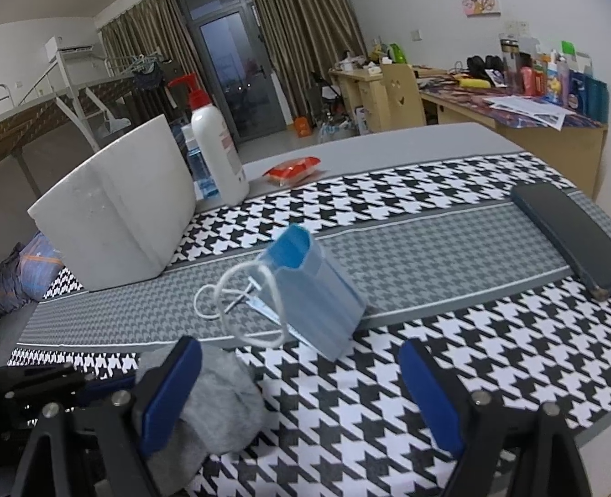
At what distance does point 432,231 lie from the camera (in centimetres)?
23.9

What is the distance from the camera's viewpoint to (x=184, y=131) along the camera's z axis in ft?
1.246

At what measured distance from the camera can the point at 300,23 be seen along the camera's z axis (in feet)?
8.843

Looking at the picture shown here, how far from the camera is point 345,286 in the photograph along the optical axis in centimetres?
15.4

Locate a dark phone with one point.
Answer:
[573,236]

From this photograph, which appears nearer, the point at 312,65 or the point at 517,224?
the point at 517,224

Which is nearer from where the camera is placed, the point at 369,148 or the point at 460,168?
the point at 460,168

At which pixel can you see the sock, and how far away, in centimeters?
(219,405), 12.4 centimeters

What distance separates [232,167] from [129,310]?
0.225 meters

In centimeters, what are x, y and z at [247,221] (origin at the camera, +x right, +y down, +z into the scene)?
(-7.2, -3.3, 34.0)

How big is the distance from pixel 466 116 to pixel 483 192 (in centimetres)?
52.2

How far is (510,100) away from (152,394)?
972 millimetres

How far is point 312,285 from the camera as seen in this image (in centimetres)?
13.0

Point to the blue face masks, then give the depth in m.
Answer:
(313, 296), 0.134 m

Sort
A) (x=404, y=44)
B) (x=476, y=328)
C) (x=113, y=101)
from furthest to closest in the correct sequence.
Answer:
(x=113, y=101) > (x=404, y=44) > (x=476, y=328)

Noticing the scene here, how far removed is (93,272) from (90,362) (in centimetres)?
13.1

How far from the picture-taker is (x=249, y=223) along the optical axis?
1.097ft

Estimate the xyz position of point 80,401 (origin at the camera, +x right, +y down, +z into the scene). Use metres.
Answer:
(-0.126, 0.084, 0.101)

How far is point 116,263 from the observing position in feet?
0.925

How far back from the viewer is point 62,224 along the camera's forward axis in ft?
0.794
